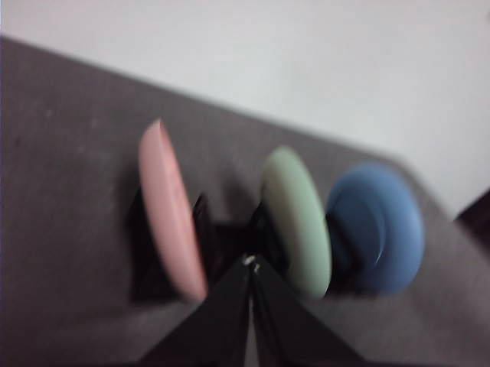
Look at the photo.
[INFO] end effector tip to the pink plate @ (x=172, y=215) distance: 18 cm.
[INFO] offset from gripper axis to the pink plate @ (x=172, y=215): Left by 7 cm, then down by 5 cm.
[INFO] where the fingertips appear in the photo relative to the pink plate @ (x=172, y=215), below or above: Below.
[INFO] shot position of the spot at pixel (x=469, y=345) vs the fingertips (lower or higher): Lower.
